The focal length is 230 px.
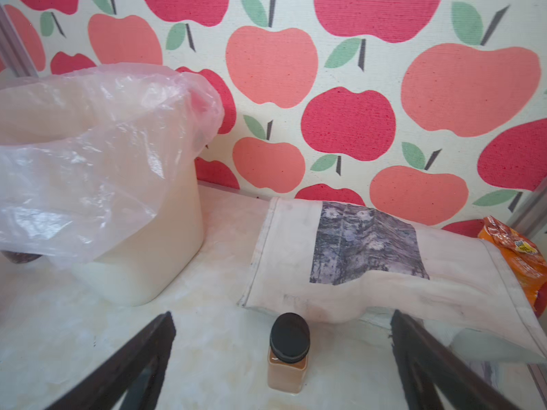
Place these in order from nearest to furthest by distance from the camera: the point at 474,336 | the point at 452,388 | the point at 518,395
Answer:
the point at 452,388 < the point at 474,336 < the point at 518,395

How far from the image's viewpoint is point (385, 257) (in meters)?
0.32

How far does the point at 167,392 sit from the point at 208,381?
0.05 metres

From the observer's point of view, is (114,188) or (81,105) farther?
(81,105)

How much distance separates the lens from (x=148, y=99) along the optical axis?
34.5 cm

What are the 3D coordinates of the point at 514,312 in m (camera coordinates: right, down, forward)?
(0.252, 0.104, 0.234)

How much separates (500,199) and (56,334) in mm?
797

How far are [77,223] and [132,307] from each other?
0.22 meters

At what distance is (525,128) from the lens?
0.37m

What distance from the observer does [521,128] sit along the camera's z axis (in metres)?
0.37

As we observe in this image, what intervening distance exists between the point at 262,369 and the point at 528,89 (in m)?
0.56

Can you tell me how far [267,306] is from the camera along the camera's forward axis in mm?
330

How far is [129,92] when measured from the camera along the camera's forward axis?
346 millimetres

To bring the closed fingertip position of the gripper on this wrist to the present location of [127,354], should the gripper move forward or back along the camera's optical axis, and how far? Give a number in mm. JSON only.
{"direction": "back", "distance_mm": 24}

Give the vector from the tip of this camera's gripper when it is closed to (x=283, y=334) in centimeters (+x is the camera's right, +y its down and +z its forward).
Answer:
(0.7, 7.9, 14.9)

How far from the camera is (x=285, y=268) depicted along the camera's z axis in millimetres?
366

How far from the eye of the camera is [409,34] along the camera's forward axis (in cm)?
35.9

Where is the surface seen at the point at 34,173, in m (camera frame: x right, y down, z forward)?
(-0.194, -0.024, 0.192)

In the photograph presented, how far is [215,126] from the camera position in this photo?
1.146 ft

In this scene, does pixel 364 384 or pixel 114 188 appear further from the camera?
pixel 364 384

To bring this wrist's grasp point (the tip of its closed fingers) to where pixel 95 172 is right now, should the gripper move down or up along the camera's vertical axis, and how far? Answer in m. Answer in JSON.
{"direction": "up", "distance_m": 0.075}

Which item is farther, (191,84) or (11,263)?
(11,263)

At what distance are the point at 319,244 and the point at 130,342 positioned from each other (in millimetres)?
337

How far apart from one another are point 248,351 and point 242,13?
0.53m

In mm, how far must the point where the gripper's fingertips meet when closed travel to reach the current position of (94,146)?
222

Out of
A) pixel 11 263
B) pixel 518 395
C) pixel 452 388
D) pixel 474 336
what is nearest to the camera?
pixel 452 388

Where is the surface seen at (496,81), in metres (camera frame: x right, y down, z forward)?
(0.361, -0.187, 0.353)
